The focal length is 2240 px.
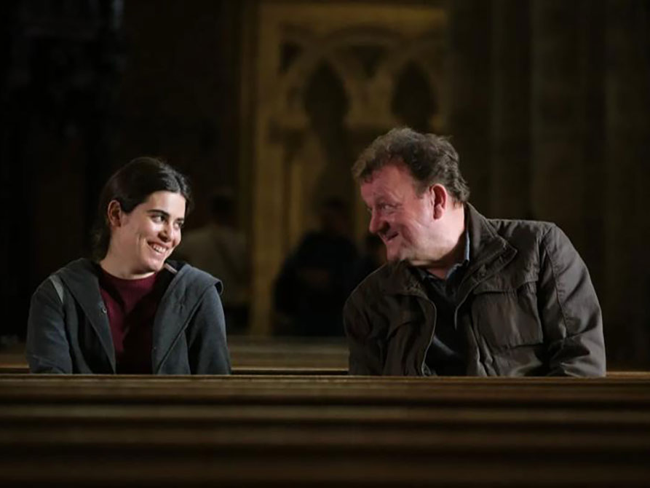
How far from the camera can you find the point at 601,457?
297 cm

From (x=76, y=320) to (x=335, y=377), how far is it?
56.6 inches

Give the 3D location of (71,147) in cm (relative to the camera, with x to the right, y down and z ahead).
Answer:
(-334, -127, 2951)

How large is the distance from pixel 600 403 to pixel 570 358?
2.16 m

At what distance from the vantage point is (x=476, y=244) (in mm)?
5837

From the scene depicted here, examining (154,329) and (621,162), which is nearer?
(154,329)

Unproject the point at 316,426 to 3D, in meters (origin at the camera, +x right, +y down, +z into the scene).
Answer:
(-0.01, 0.26, 3.19)

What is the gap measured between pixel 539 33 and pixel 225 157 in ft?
41.2

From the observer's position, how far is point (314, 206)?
3133 centimetres

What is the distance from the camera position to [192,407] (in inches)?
134

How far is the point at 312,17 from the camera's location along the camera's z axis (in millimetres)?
30345

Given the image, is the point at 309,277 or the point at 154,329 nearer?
the point at 154,329

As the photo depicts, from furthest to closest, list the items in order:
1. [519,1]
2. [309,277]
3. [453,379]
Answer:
1. [519,1]
2. [309,277]
3. [453,379]

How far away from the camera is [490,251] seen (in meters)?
5.78

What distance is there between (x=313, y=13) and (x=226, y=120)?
6.13 feet

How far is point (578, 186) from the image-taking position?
57.2 ft

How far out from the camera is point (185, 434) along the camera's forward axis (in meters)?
3.09

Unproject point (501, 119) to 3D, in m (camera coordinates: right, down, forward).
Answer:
(1.60, -1.12, 20.23)

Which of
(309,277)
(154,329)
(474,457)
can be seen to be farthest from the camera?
(309,277)

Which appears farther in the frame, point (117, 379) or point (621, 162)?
point (621, 162)

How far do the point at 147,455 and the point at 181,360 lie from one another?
274 cm

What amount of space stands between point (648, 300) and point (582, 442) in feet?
37.7

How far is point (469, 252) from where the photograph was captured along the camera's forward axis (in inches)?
230
